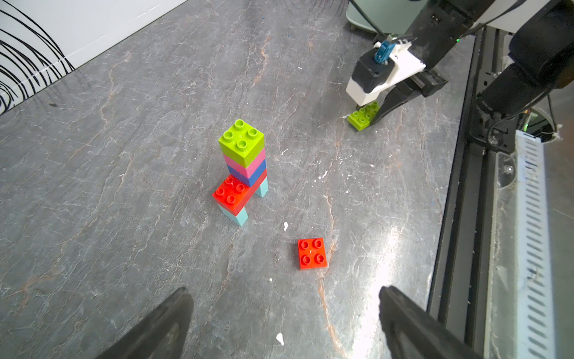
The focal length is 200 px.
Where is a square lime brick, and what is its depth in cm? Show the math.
Location: (242, 141)
Endpoints: (225, 131), (258, 154)
Span in the image = sqrt((258 - 225)^2 + (154 - 131)^2) = 40 px
True span: about 3.7 cm
Depth = focal length * true span / span in the image = 200 * 3.7 / 40 = 18.5 cm
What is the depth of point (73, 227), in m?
0.264
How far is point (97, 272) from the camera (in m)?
0.241
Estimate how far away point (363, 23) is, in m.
0.465
